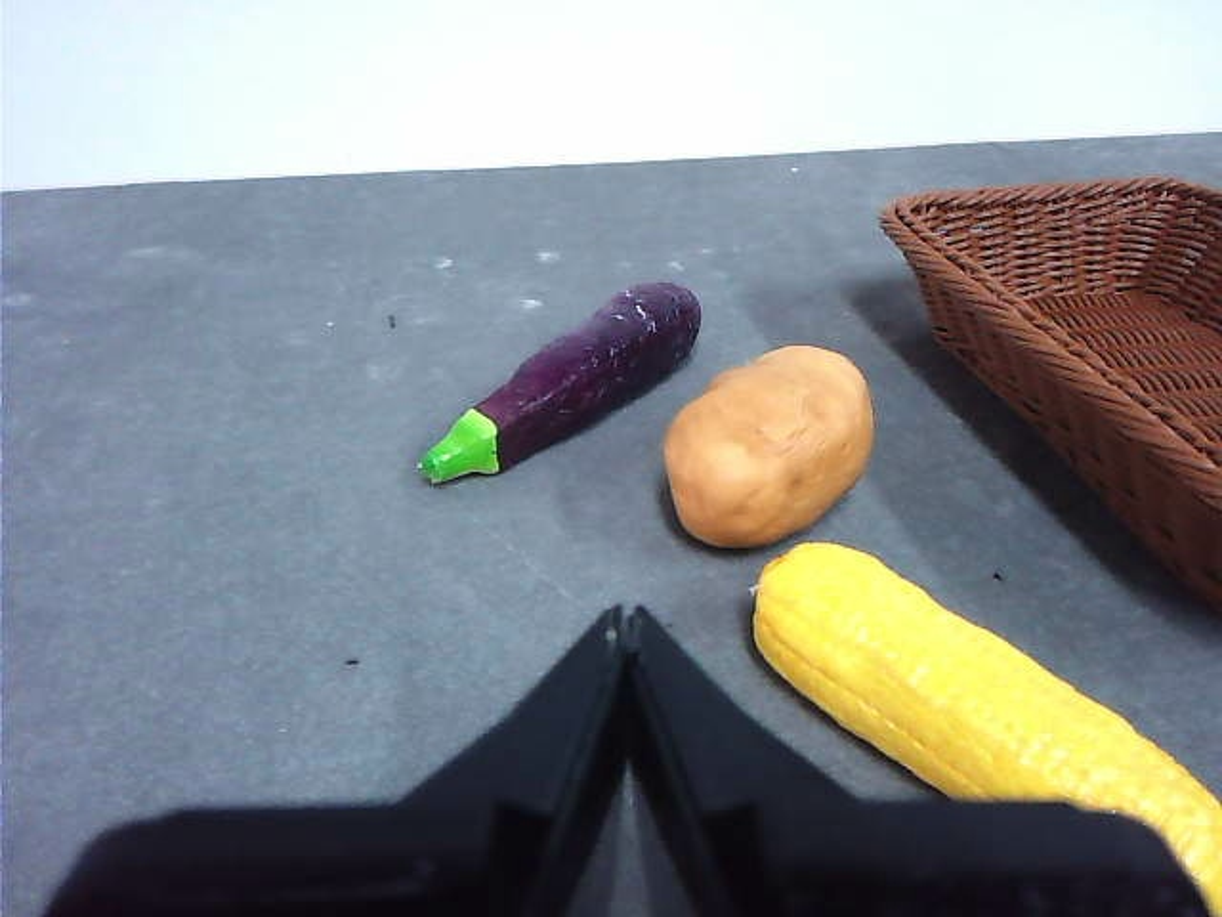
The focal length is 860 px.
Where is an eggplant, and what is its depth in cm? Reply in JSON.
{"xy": [573, 375], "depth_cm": 36.7}
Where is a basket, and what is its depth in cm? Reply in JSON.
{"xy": [1089, 316], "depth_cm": 45.9}
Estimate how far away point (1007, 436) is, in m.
0.38
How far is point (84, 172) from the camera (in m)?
0.66
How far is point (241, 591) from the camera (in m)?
0.30
